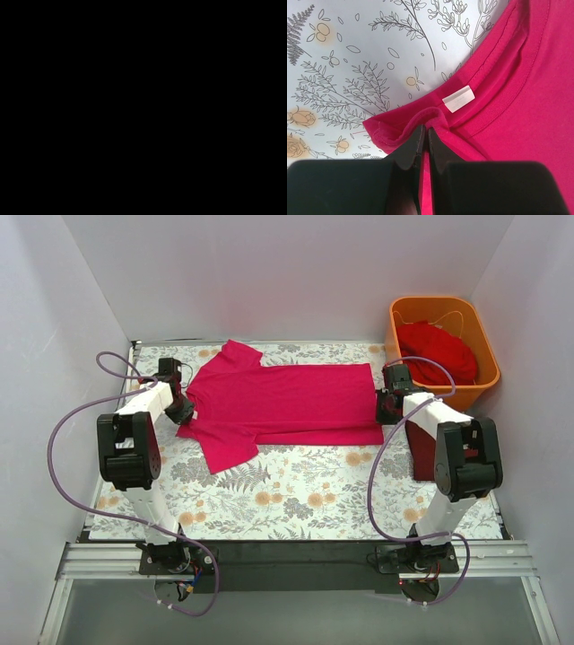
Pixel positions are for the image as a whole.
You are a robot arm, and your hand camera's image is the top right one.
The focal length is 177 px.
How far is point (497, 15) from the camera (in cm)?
14.3
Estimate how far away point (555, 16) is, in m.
0.143
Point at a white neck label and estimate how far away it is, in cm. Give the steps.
Position in the image: (457, 98)
Edge pixels: (446, 106), (472, 92)
Size in pixels = √((472 − 446)² + (106 − 92)²) = 30 px
Real size ≈ 2.5 cm
Depth = focal length × real size ÷ size in pixels = 177 × 2.5 ÷ 30 = 14.8 cm
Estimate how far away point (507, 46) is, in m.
0.151
